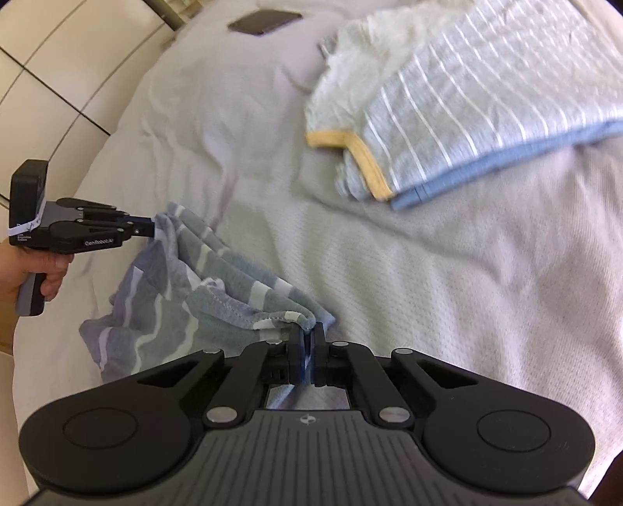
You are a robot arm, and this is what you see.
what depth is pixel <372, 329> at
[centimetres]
16.5 cm
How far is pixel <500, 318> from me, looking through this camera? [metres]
0.133 m
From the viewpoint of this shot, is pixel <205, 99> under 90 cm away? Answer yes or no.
yes
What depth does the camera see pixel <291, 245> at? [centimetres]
22.7 cm
